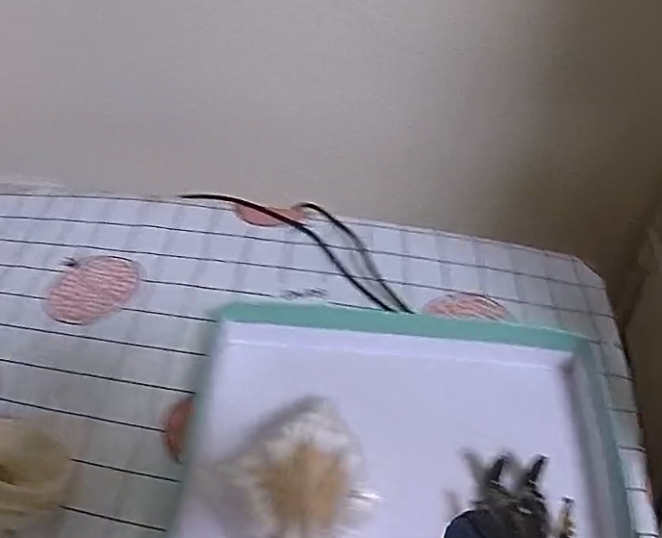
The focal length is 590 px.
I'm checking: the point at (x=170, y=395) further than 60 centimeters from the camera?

no

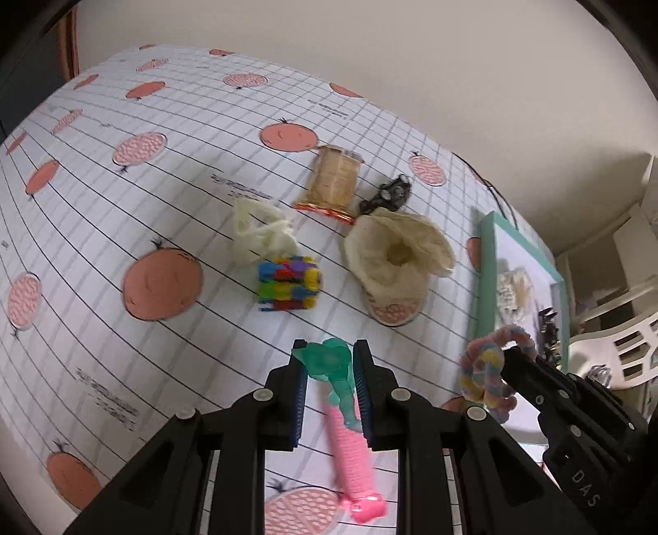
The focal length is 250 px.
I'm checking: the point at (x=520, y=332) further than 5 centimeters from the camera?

yes

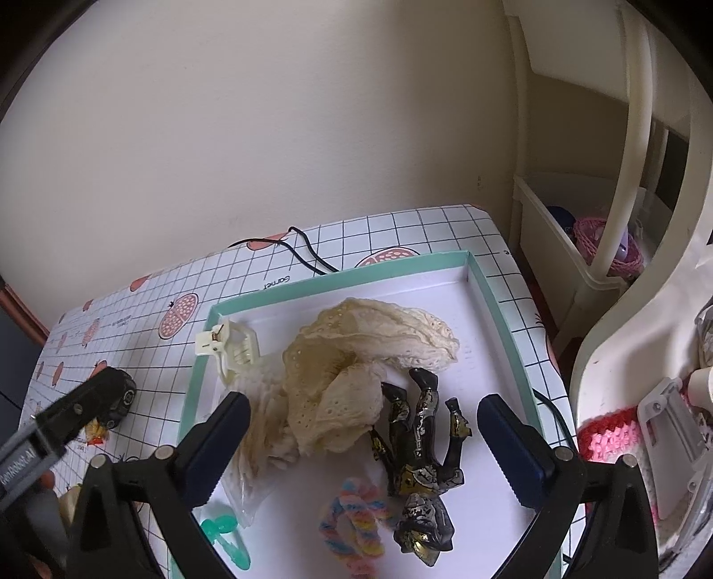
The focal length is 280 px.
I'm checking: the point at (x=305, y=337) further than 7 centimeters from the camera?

yes

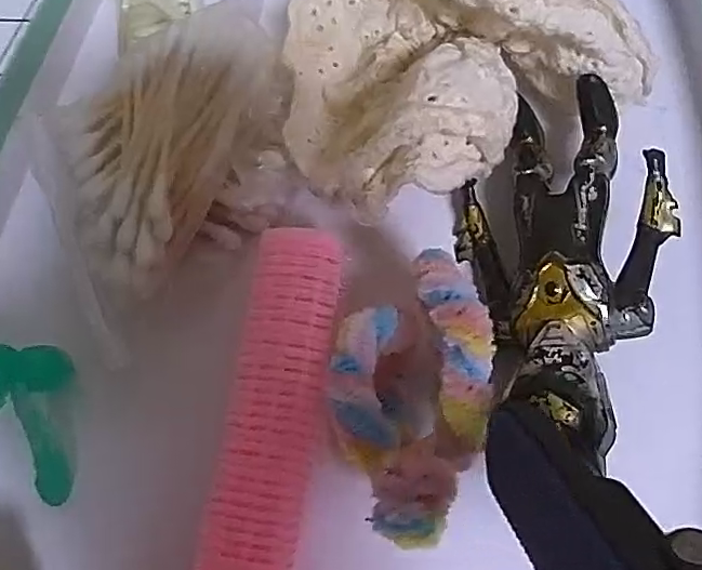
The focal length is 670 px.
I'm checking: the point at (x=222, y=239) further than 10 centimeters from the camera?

yes

